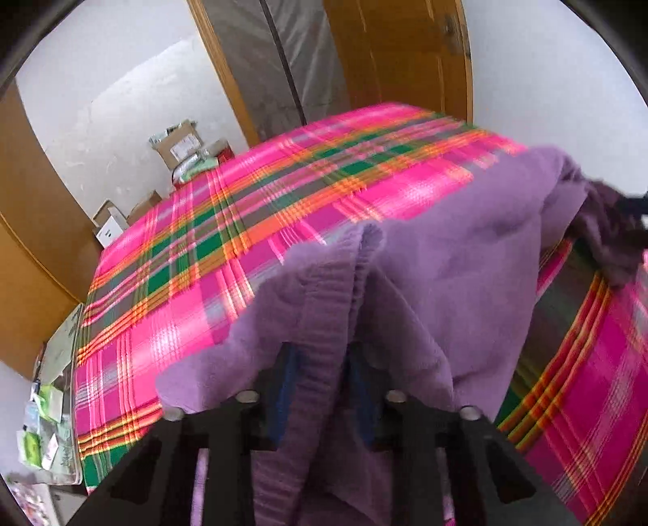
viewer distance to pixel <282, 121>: 134 centimetres.
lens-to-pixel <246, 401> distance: 7 centimetres.
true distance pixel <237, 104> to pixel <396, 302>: 135 centimetres.
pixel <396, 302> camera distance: 12 centimetres.
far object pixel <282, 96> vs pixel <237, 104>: Pixel <282, 96>.
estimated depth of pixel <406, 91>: 102 centimetres.
